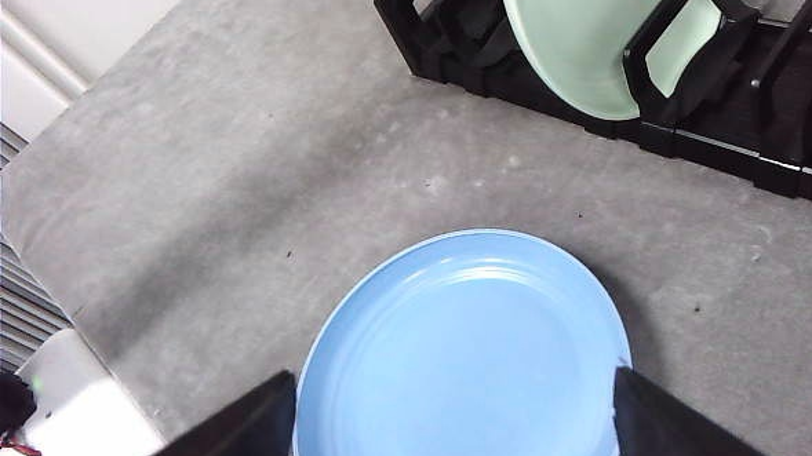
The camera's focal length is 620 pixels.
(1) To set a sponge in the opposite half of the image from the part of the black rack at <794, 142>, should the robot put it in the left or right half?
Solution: Left
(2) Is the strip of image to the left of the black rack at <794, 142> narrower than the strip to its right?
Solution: No
